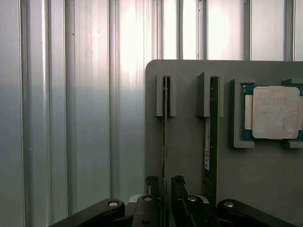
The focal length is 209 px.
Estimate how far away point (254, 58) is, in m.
0.19
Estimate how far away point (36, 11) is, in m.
0.19
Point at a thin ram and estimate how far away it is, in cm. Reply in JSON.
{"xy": [165, 128], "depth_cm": 15.5}
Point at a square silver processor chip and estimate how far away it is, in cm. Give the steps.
Location: (277, 113)
Edges: (276, 138), (278, 86)
Size in the image = sqrt((278 - 276)^2 + (138 - 86)^2) = 52 px
Physical size ≈ 4.3 cm
Depth = focal length * physical size / size in the image = 209 * 4.3 / 52 = 17.3 cm
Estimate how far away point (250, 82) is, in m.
0.17
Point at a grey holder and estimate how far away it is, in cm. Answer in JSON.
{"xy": [261, 180], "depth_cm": 18.2}
